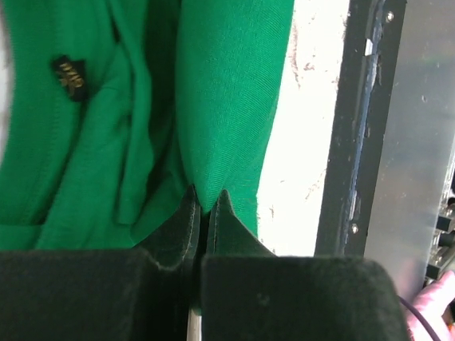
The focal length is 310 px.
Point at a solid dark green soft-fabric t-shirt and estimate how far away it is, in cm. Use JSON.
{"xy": [86, 176], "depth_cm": 14.0}
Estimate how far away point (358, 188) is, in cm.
36.5
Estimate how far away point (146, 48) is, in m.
0.15
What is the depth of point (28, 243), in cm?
13.0
